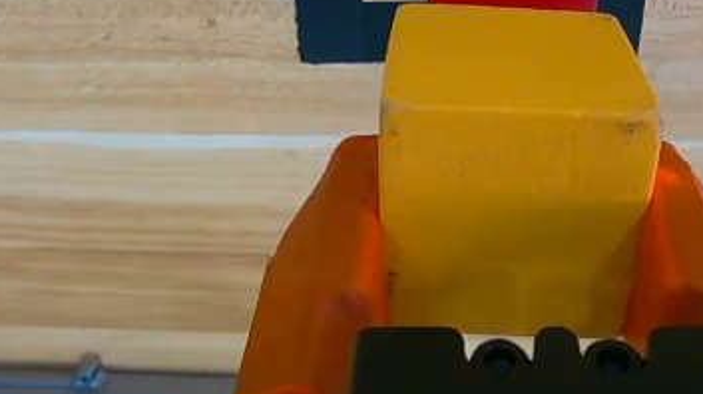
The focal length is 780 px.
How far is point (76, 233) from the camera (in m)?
0.278
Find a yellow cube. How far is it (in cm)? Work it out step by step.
Location: (518, 112)
Edge pixels: (380, 164), (653, 177)
Span in the image = √((653 − 380)² + (177 − 164)²) = 273 px
Physical span ≈ 4.0 cm
Depth = focal length × physical span / span in the image = 780 × 4.0 / 273 = 11.4 cm
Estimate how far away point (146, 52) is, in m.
0.239
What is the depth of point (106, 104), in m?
0.249
